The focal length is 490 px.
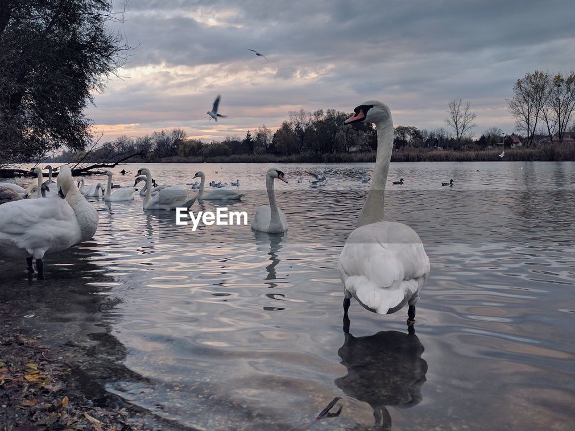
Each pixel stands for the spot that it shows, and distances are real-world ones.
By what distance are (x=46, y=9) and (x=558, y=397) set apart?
1879 cm

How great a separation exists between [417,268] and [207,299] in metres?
2.81

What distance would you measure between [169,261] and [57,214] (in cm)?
222

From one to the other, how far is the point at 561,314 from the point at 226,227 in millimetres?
9058

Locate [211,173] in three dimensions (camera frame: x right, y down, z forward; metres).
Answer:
(-7.82, -4.31, 50.30)

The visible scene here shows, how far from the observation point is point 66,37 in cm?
1731

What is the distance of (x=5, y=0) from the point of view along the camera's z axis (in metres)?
14.6

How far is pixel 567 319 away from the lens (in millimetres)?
5322

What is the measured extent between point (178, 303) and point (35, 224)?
7.94 ft

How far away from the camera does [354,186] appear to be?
92.0 ft

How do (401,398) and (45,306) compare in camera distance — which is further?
(45,306)

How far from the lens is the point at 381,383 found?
3800mm

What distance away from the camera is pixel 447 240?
33.6 ft

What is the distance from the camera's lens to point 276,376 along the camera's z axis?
3905 millimetres

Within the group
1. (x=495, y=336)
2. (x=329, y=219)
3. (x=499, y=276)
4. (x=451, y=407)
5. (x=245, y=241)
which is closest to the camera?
(x=451, y=407)

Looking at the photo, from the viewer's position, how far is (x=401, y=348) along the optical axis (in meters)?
4.52

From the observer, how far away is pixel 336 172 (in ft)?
150

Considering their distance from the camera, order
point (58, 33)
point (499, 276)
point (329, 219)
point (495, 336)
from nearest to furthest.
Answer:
point (495, 336)
point (499, 276)
point (329, 219)
point (58, 33)

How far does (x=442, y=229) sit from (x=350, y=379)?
8.46 m

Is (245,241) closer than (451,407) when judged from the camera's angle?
No

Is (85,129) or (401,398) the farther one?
(85,129)

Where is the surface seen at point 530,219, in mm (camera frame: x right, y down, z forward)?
(6403, 115, 13215)

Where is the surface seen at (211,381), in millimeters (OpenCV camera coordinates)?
(-589, 1288, 3783)
